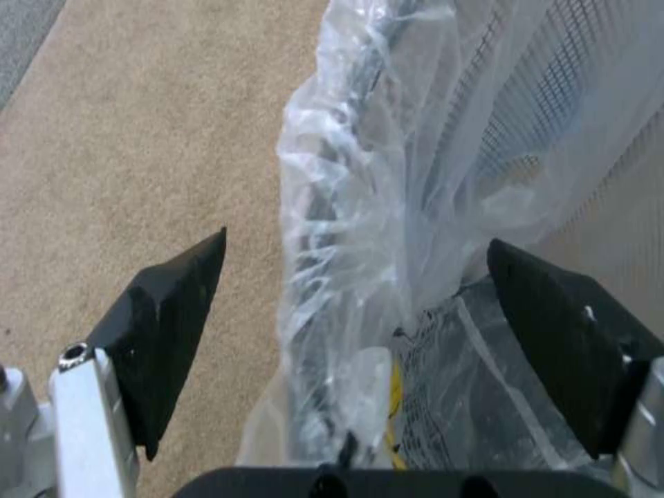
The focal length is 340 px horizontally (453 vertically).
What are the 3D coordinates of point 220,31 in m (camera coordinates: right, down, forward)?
(-0.164, -0.241, 0.490)

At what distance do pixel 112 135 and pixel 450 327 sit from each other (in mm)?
466

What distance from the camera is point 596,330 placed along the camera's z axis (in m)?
0.08

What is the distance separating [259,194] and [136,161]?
17.9cm

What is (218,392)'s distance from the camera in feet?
1.10

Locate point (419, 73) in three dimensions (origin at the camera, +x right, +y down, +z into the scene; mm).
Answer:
(29, -46, 117)

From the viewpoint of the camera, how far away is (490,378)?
0.994ft

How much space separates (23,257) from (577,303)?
55.8cm

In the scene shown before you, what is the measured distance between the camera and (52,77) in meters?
0.52

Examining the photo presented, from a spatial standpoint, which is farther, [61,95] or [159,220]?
[61,95]

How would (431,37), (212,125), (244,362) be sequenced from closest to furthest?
(431,37), (244,362), (212,125)

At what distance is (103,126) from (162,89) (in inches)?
3.55

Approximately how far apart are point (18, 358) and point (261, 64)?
1.260 ft

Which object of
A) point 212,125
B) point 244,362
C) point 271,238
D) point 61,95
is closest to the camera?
point 244,362

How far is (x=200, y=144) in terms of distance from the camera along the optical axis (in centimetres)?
43.1

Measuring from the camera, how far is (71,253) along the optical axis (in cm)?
41.0

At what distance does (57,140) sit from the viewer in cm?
47.6

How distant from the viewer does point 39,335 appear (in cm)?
38.2

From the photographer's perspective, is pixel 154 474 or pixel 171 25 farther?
pixel 171 25

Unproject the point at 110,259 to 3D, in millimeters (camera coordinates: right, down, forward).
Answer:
(-263, 4, 398)

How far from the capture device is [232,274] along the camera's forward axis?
14.58 inches

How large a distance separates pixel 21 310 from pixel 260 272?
0.29 metres
